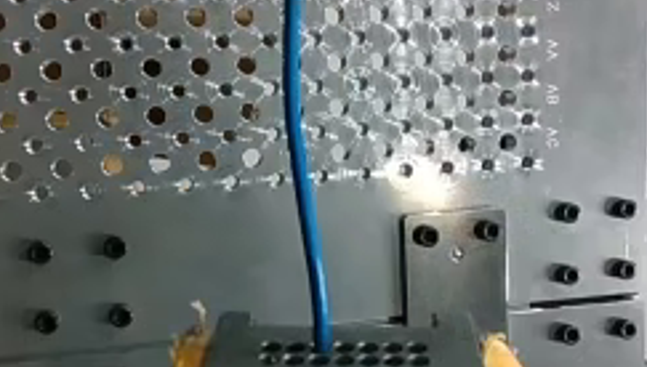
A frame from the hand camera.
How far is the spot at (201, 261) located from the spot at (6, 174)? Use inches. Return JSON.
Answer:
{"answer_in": 3.5}
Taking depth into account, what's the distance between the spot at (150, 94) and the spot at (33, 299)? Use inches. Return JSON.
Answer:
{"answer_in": 4.0}
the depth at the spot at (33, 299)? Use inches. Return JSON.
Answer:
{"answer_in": 13.4}
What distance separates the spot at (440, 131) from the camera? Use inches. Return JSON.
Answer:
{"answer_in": 14.6}
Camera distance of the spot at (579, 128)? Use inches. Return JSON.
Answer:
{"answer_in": 15.1}
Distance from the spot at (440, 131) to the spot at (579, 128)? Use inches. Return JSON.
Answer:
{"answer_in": 2.7}
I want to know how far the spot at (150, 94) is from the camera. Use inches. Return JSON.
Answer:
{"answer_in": 13.6}
